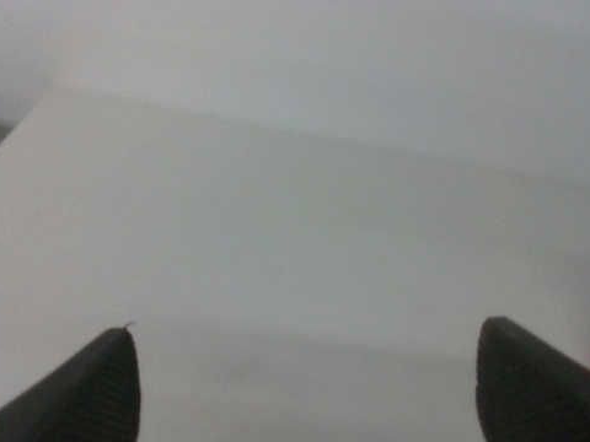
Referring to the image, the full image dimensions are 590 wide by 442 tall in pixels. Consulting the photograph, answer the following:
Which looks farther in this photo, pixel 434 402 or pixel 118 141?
pixel 118 141

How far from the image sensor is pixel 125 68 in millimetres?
605

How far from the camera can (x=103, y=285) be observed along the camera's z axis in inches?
14.86

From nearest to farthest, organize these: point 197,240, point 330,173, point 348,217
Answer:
point 197,240, point 348,217, point 330,173

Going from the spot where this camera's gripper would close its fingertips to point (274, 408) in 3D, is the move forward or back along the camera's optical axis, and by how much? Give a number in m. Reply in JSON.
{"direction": "forward", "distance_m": 0.202}

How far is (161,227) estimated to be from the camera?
0.445m

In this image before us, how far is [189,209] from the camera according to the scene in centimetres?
47.6

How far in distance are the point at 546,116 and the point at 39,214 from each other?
0.553 m

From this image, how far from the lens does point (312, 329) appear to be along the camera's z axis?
0.384m

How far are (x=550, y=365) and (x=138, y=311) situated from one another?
30.8 cm

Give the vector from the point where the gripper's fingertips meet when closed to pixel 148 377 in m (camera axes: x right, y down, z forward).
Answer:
(-0.087, 0.059, 0.202)

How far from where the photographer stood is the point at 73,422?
0.087 metres

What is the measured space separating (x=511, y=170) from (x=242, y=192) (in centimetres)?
36.4

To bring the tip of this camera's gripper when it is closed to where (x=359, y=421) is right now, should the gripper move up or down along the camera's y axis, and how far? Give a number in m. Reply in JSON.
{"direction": "down", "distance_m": 0.086}

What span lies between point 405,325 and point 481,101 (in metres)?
0.343

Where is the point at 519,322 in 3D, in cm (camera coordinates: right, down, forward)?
(18.2, 8.3, 45.7)

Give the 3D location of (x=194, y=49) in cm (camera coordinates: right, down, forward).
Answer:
(-10.7, -18.4, 59.6)

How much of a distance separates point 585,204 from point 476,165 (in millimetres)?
134

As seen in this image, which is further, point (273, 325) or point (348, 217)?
point (348, 217)

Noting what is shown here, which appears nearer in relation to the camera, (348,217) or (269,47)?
(348,217)

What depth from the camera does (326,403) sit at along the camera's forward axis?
1.092ft

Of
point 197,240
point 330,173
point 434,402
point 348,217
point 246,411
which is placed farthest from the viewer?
point 330,173

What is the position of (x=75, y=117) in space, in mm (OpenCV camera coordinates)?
(-226, -107, 574)

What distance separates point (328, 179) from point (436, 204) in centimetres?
11.8

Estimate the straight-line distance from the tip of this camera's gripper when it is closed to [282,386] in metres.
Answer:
0.228

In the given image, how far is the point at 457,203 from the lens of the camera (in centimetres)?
59.9

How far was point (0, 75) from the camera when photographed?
0.605 metres
